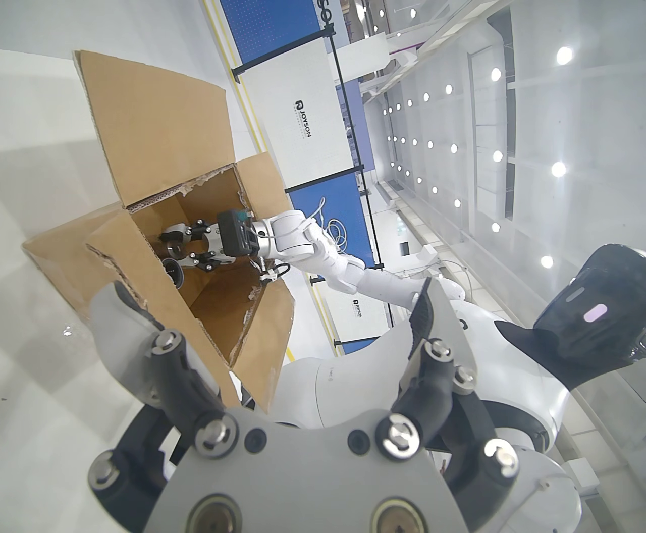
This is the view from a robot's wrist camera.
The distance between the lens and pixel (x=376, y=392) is 49.7 centimetres.
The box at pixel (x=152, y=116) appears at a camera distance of 23.1 centimetres.
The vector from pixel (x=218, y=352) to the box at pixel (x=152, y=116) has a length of 27.3 centimetres.
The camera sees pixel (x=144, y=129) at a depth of 22.2 centimetres.
